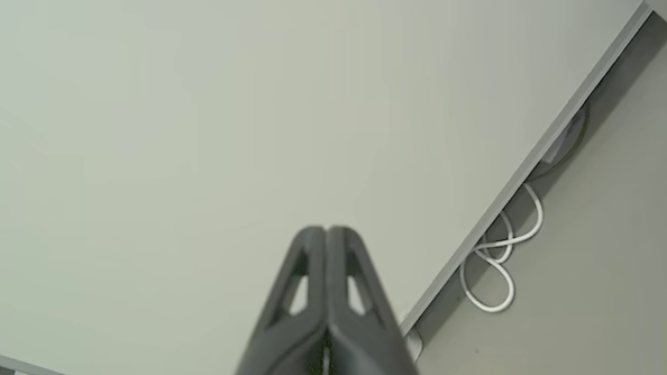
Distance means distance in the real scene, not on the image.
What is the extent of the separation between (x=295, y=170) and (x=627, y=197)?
43.5cm

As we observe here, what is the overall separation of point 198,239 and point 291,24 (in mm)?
337

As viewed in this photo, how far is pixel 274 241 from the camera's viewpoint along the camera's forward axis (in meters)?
0.81

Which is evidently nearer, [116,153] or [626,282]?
[626,282]

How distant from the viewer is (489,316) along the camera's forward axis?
846mm

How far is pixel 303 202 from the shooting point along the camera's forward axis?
0.79 meters

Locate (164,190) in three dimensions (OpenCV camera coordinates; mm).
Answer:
(-235, 4, 761)

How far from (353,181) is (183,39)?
0.29 m

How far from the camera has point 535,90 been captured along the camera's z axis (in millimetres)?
742

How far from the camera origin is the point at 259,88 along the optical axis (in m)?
0.71

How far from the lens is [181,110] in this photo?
2.333ft

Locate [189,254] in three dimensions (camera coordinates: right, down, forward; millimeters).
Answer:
(-216, 100, 812)

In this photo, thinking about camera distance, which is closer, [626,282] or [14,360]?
[626,282]

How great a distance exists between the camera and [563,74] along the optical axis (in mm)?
735

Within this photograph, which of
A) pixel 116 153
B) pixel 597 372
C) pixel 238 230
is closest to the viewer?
pixel 597 372

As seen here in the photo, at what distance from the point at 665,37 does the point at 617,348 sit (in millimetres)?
427

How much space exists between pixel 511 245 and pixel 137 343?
0.62 m

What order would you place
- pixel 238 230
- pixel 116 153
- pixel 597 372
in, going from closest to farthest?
pixel 597 372 → pixel 116 153 → pixel 238 230

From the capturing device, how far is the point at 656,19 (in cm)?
77.8

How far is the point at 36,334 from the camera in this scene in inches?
33.76

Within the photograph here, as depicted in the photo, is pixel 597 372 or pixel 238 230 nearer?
pixel 597 372

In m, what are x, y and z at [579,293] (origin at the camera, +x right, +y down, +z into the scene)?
(0.317, 0.137, 0.701)

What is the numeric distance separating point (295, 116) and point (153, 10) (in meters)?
0.21
